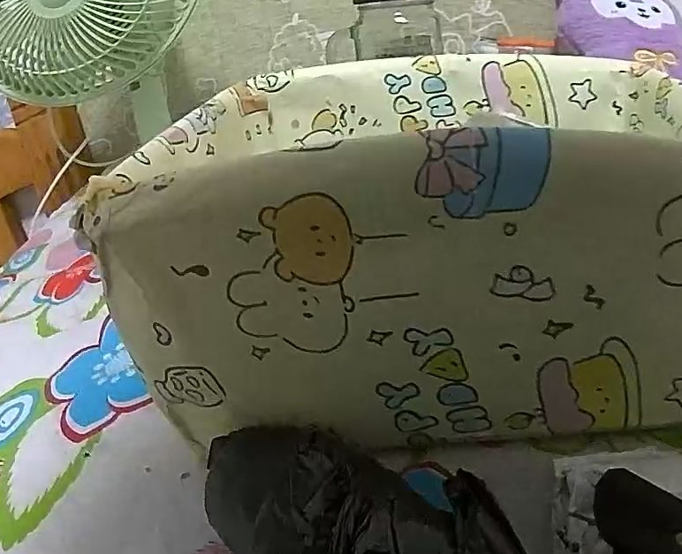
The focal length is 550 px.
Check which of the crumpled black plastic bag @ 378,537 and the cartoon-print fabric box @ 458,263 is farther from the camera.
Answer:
the cartoon-print fabric box
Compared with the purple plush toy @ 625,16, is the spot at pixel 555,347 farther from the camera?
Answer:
nope
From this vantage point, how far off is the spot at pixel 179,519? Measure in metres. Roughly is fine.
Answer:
0.16 metres
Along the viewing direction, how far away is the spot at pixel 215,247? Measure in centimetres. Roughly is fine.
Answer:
12 centimetres
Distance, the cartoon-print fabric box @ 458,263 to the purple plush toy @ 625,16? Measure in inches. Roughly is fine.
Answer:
19 inches
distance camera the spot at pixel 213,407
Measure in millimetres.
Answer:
154 millimetres
